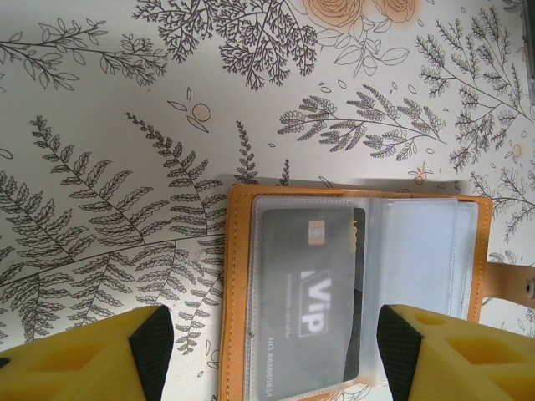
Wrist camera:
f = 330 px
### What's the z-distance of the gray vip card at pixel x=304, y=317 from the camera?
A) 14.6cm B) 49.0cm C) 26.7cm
A) 14.6cm

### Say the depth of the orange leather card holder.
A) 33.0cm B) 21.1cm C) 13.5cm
C) 13.5cm

